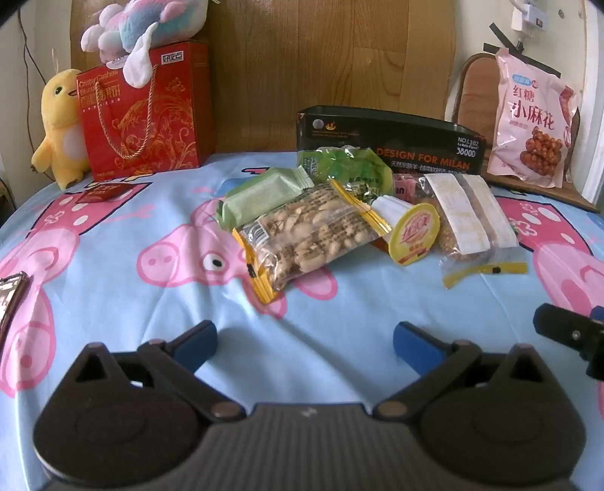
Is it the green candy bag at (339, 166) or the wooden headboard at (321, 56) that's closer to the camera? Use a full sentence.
Between the green candy bag at (339, 166) and the wooden headboard at (321, 56), the one that comes first in depth is the green candy bag.
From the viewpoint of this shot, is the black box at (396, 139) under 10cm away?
no
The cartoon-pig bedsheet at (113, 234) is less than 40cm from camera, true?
yes
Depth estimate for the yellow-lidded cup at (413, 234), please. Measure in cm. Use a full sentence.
The yellow-lidded cup at (413, 234) is at a depth of 18.2cm.
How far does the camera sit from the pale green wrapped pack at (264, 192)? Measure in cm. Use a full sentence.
From the viewpoint of this photo, the pale green wrapped pack at (264, 192) is 21.3cm away.
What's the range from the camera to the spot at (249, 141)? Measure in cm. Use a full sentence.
The depth of the spot at (249, 141) is 45.6cm.
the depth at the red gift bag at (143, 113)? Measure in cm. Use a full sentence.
Seen from the camera, the red gift bag at (143, 113) lies at a depth of 31.1cm.
